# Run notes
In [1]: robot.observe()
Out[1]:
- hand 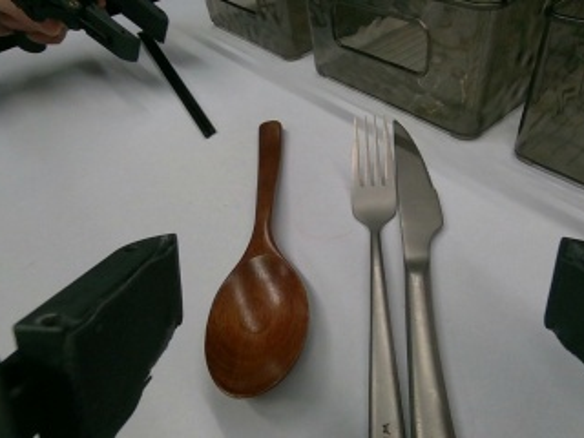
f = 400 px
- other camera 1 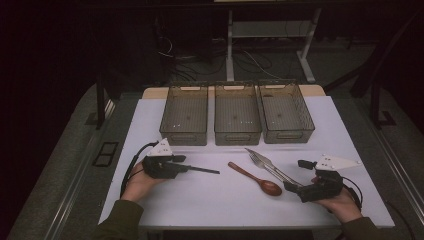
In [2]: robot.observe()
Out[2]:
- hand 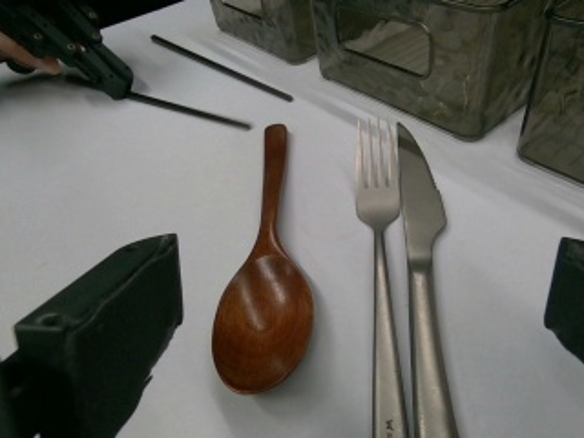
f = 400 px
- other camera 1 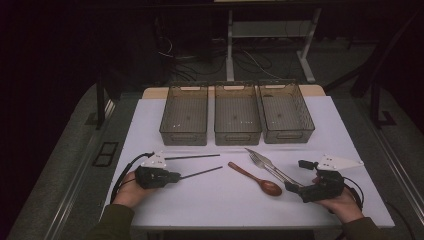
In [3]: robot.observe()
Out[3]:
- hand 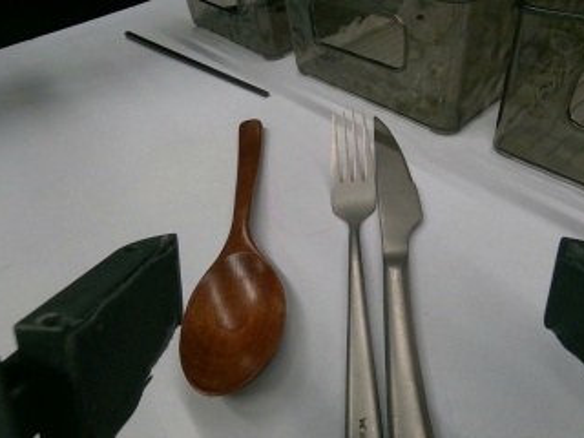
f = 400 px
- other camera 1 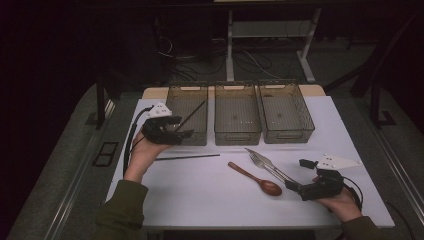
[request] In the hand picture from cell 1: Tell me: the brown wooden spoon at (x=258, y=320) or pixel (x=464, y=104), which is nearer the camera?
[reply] brown wooden spoon at (x=258, y=320)
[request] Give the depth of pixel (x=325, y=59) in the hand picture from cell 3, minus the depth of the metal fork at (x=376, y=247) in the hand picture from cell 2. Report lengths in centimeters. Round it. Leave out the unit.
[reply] 9
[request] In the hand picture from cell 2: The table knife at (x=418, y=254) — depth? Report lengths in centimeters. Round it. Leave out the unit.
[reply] 18
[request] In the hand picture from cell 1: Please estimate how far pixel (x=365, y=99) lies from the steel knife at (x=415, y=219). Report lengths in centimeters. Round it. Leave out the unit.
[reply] 12
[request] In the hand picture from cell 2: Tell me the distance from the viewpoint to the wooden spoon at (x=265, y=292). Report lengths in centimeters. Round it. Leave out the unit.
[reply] 17
